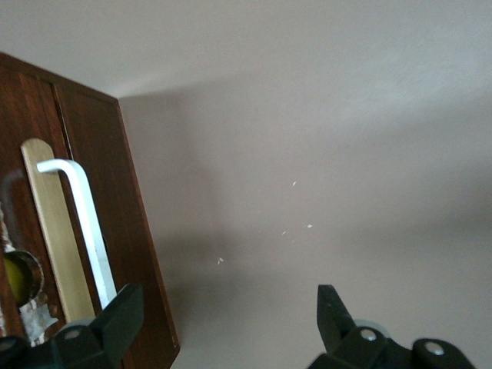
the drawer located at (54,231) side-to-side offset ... Left by 145 millimeters.
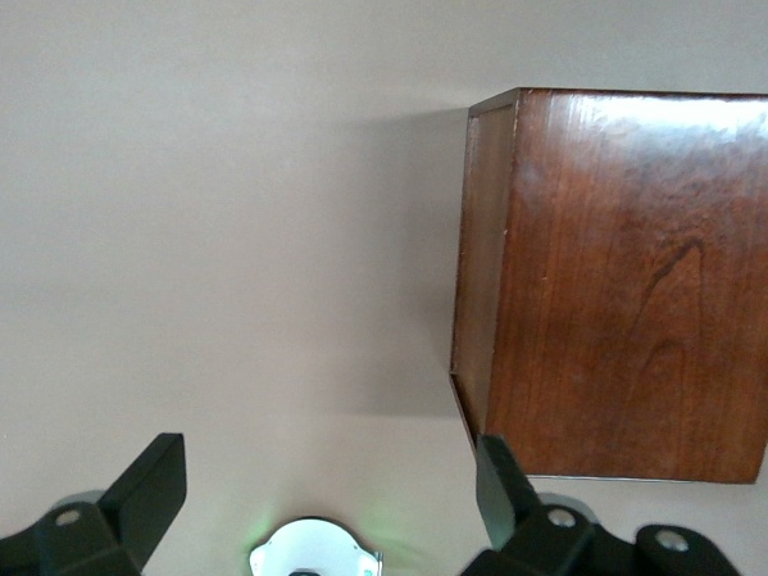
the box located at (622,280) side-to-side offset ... Right by 229 millimeters.
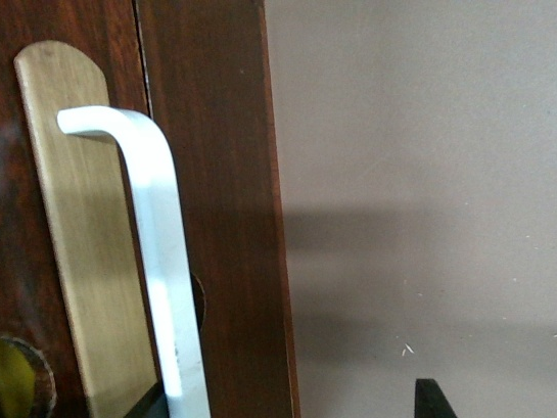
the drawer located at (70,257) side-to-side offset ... Left by 72 millimeters.
